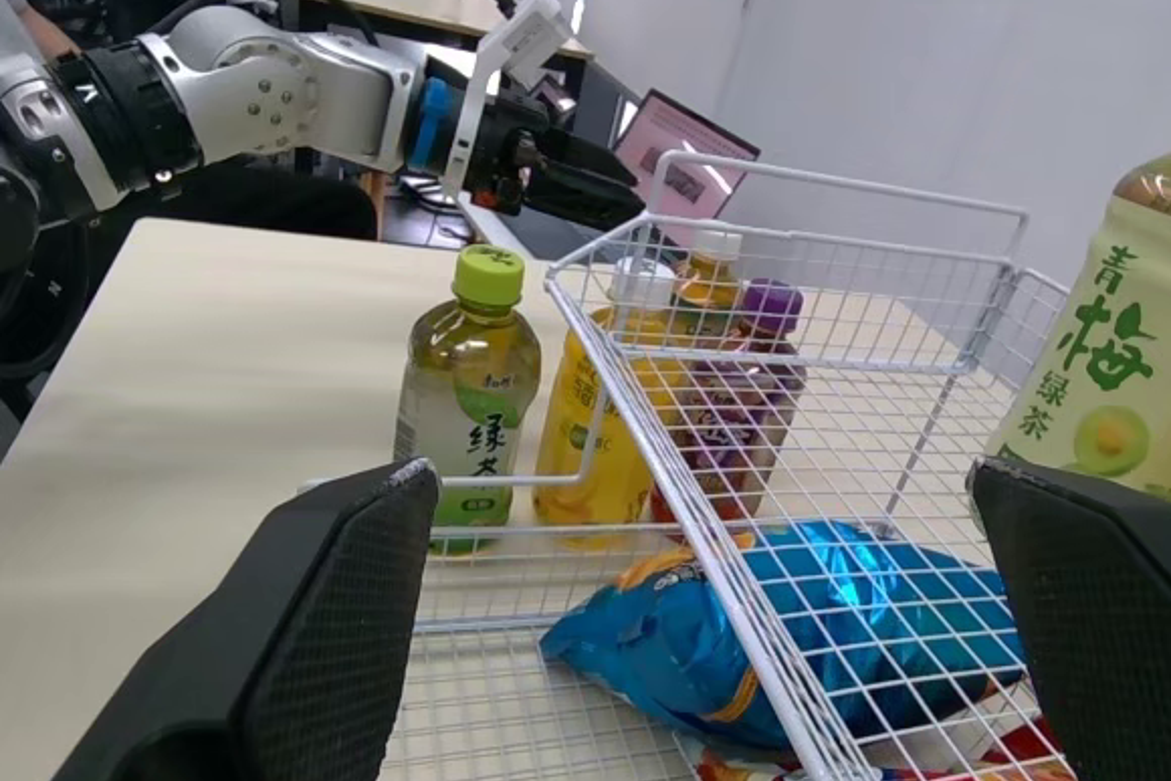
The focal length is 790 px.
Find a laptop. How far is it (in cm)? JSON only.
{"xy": [657, 118], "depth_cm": 127.7}
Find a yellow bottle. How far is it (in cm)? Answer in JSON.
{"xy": [612, 495], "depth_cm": 39.2}
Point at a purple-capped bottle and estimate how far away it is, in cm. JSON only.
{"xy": [737, 400], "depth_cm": 38.1}
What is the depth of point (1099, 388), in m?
0.21
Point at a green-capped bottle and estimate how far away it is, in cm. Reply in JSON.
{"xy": [473, 370], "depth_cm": 34.1}
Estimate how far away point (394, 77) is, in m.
0.39
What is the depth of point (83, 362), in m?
0.45
